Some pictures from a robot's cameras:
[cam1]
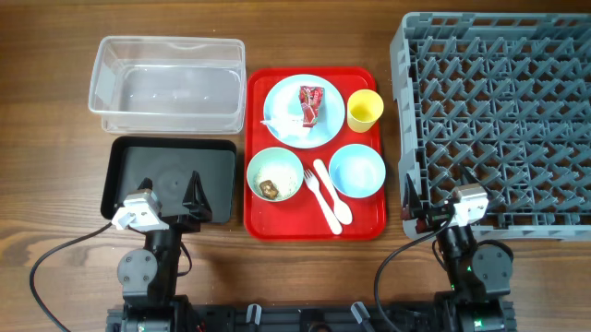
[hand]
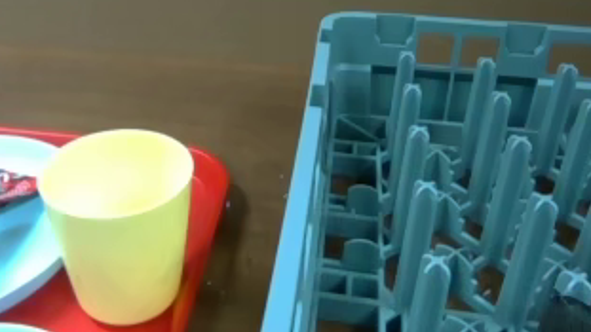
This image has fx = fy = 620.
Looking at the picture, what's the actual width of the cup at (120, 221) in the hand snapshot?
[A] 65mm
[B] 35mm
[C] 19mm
[A] 65mm
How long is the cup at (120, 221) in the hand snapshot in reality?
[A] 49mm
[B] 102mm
[B] 102mm
